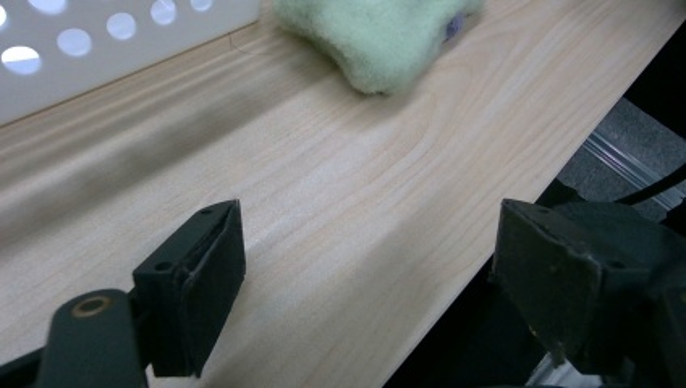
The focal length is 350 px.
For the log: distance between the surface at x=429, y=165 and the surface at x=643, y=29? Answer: Around 7.4 inches.
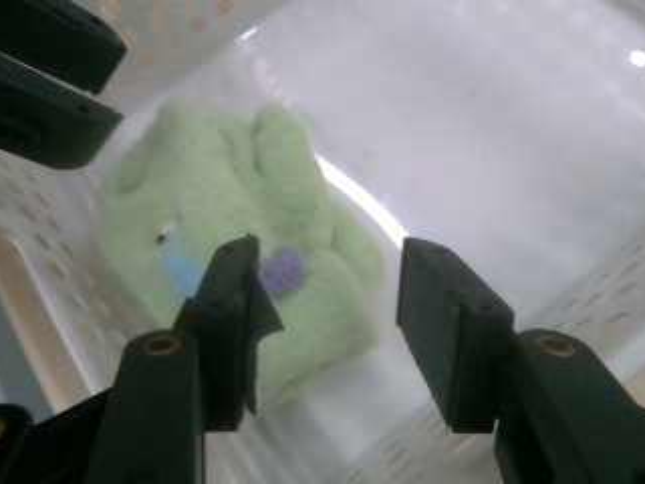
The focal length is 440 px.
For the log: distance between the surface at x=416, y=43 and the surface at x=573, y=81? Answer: Around 2.8 inches.
